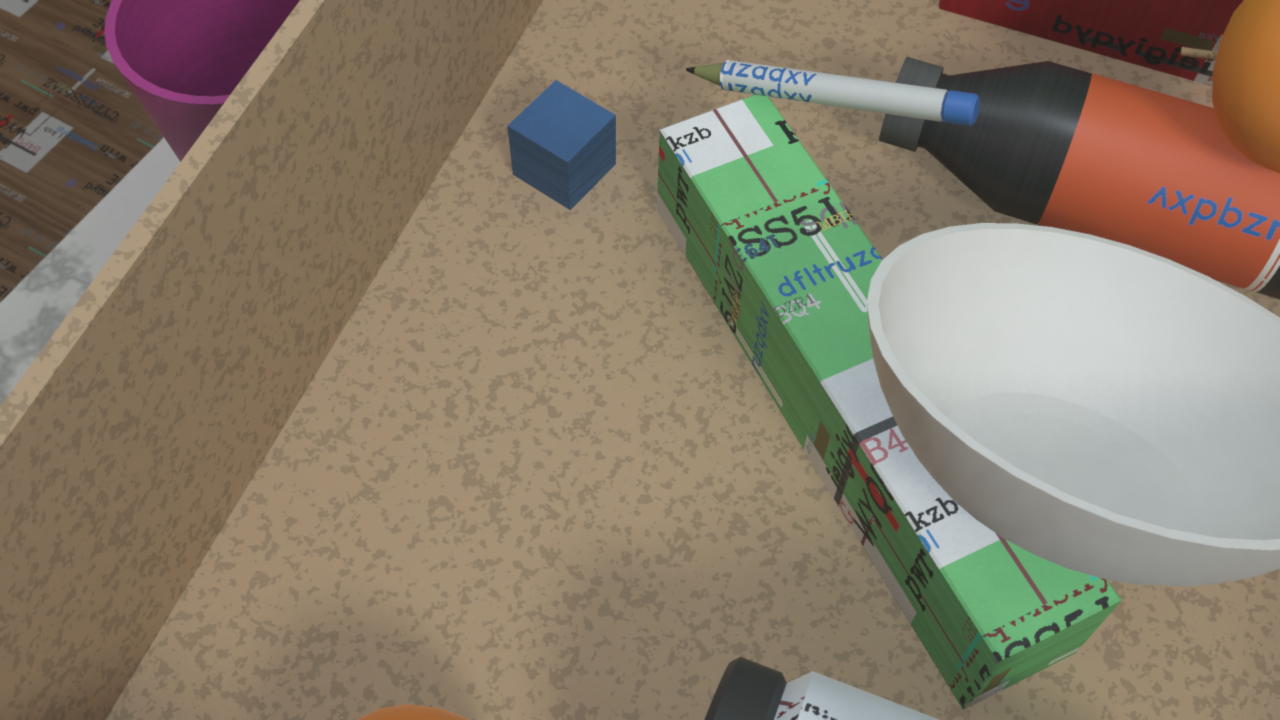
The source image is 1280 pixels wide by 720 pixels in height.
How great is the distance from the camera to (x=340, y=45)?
38.0 centimetres

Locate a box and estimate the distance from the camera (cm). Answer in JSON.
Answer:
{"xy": [836, 405], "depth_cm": 38.5}

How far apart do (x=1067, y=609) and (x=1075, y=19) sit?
0.813 ft

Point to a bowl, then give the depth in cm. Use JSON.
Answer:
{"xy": [1086, 399], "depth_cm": 38.9}

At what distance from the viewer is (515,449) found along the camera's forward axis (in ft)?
1.393

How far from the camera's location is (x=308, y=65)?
36.6 cm

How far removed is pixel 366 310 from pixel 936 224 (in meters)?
0.199

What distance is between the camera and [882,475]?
1.224ft

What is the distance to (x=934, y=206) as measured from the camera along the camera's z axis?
476mm

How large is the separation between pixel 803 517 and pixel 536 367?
99 mm

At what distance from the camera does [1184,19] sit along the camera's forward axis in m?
0.480

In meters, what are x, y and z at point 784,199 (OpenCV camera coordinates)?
(0.045, -0.050, 0.422)

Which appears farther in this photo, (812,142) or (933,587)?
(812,142)

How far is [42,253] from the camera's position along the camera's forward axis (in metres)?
1.447

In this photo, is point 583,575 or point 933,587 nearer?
point 933,587

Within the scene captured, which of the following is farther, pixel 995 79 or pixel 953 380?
pixel 995 79

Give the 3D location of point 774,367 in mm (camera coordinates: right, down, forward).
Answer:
(42, 2, 421)

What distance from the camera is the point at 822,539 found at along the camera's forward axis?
410 mm

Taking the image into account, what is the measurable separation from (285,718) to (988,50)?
1.139 feet
